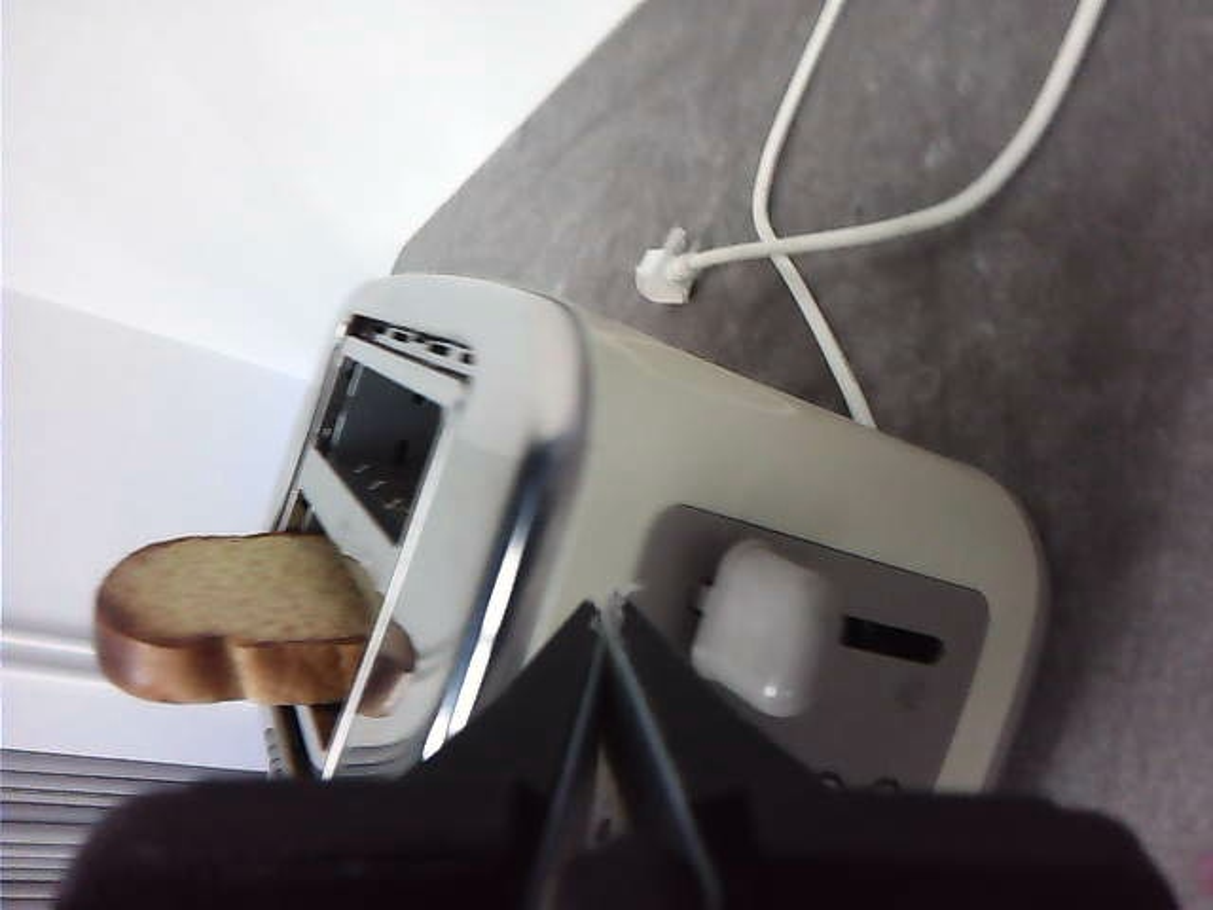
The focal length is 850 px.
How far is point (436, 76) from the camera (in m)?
0.789
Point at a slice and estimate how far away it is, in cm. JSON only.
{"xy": [258, 617], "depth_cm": 24.2}
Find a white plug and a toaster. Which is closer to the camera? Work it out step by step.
White plug: pixel (664, 275), depth: about 47.9 cm
Toaster: pixel (512, 463), depth: about 17.1 cm
Depths: 17.1 < 47.9
Closer to the camera: toaster
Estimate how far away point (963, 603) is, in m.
0.221
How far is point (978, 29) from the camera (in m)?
0.353
